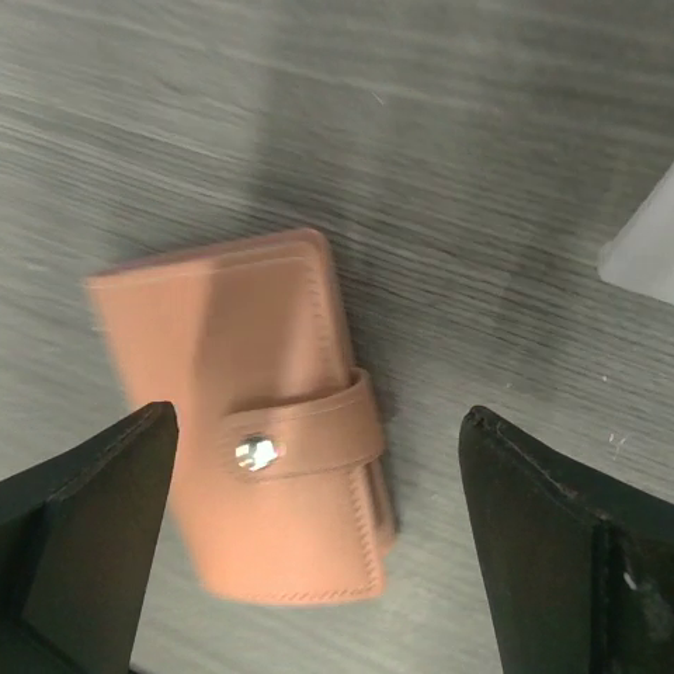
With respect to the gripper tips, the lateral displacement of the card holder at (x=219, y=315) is 2.4 cm left.
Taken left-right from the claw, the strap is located 0.2 cm right.
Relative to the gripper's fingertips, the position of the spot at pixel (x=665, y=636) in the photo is lower.
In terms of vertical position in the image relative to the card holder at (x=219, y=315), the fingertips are further down.
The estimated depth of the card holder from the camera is 15.4 cm.
